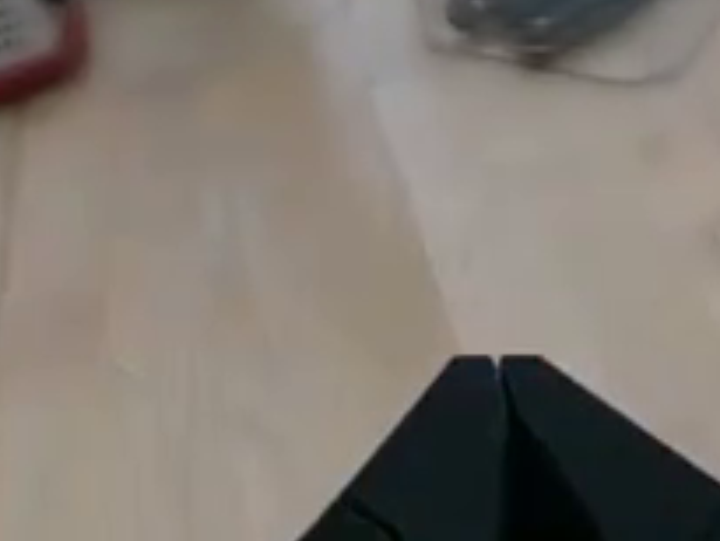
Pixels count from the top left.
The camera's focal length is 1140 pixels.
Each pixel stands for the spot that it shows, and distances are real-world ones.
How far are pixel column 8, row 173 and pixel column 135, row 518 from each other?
Estimated: 25.9 cm.

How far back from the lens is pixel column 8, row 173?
Its depth is about 59.7 cm.

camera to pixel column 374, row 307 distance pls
46.7 cm, roughly.

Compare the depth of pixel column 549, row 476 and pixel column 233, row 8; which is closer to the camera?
Pixel column 549, row 476 is in front.

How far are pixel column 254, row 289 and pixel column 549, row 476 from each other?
41.2 cm or so.

